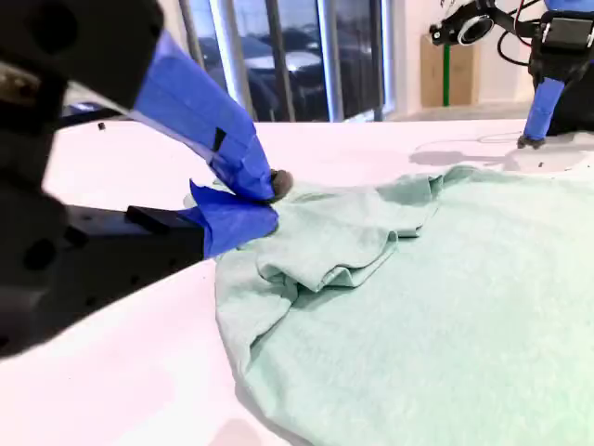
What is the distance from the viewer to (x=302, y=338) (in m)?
0.134

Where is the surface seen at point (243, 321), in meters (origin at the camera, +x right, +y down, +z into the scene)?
(-0.026, 0.042, 0.143)

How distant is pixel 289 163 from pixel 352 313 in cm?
20.6

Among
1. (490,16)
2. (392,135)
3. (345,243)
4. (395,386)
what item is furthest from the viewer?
(392,135)

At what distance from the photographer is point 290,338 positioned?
13.5 centimetres

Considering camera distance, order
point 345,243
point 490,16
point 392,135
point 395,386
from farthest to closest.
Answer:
point 392,135, point 490,16, point 345,243, point 395,386

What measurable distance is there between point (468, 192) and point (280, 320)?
5.16 inches

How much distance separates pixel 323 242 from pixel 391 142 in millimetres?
190

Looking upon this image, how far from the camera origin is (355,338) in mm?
131

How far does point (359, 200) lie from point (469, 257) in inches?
2.73

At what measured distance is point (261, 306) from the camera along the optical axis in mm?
149

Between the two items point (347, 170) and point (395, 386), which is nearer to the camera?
point (395, 386)

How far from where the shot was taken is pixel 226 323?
0.145 m

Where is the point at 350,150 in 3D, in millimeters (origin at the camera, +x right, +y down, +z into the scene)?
(27, -60, 336)

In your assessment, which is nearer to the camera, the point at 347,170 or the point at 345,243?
the point at 345,243

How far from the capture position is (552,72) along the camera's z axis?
225 millimetres

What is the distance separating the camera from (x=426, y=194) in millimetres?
212

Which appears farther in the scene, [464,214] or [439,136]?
[439,136]

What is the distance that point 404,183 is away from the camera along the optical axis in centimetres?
21.7

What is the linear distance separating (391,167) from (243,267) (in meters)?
0.153

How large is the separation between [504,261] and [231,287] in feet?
0.354

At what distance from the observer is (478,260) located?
0.161 m

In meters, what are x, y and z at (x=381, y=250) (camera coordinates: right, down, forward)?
(0.027, 0.017, 0.170)
